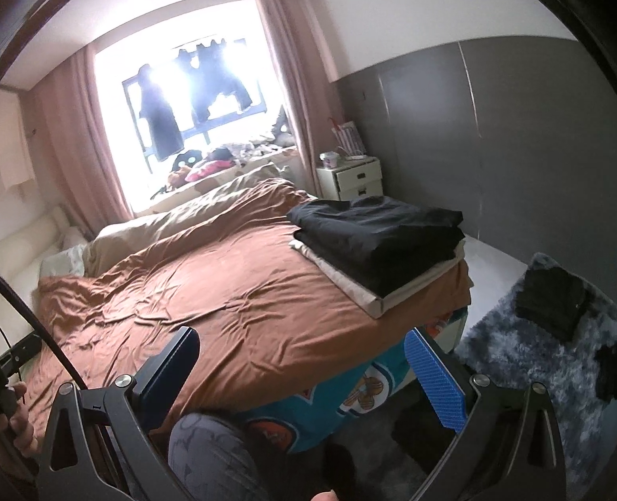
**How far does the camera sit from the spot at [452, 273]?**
approx. 51.2 centimeters

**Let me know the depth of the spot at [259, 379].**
approx. 38.9 centimeters

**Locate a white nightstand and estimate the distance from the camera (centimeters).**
[353, 181], 191.0 centimeters

